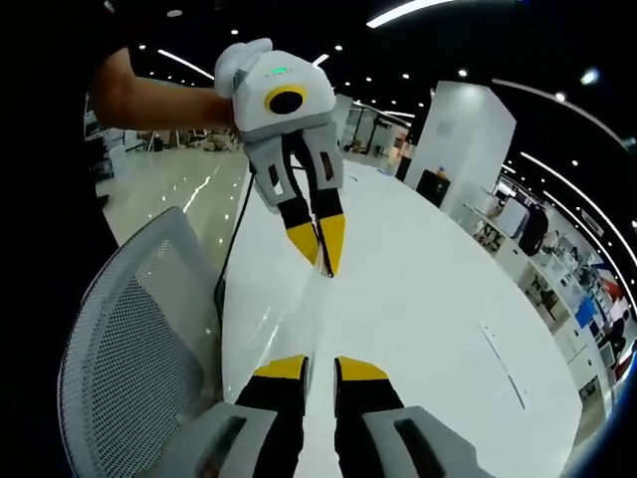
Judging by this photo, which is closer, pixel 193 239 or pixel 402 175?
pixel 193 239

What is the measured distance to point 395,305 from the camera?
0.416 meters

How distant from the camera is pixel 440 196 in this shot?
2.256 meters

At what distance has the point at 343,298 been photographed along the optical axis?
0.399m

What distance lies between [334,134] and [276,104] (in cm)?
6.4

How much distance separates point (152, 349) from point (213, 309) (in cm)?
15.5

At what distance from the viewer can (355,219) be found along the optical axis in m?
0.704

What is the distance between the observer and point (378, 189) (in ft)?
3.703

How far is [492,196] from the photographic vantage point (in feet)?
6.456

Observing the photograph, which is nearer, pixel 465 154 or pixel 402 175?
pixel 465 154

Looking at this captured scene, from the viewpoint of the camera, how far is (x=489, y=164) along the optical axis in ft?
6.487

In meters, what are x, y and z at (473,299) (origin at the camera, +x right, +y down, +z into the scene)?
(0.463, 0.128, 0.506)

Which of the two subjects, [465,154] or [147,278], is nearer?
[147,278]

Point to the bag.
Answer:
(315, 309)

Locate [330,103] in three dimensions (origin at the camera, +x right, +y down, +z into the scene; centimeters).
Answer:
(0.9, -11.6, 12.9)

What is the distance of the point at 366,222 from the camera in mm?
702

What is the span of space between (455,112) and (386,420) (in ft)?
11.013

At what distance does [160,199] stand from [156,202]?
0.088m
